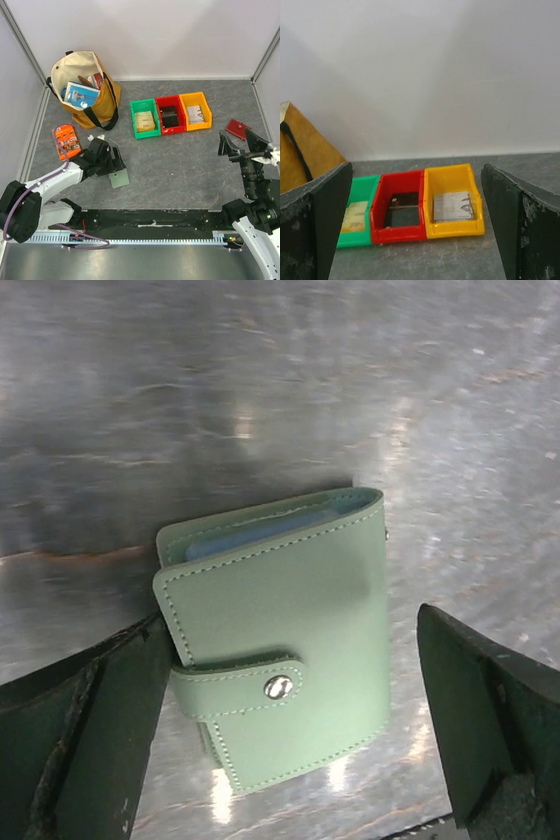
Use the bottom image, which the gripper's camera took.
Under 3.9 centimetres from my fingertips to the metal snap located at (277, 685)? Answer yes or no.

Yes

